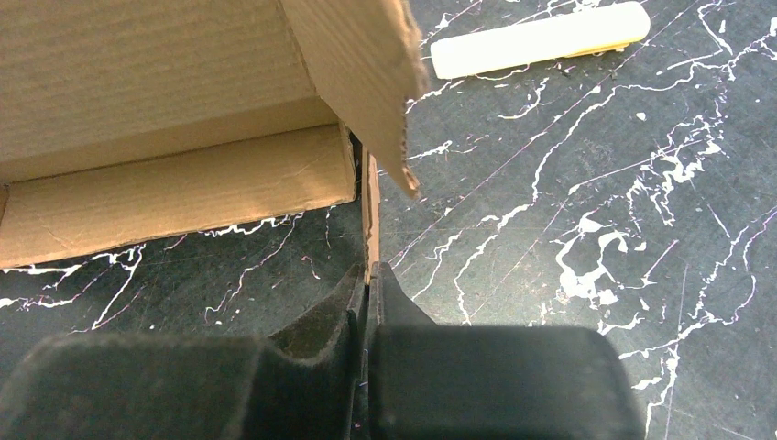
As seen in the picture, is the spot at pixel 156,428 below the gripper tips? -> Yes.
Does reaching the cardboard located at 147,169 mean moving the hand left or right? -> The cardboard located at 147,169? left.
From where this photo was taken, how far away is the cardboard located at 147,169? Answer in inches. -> It's roughly 6.6 inches from the lens.
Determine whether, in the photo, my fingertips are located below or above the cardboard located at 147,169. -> The fingertips appear below the cardboard located at 147,169 in the photo.
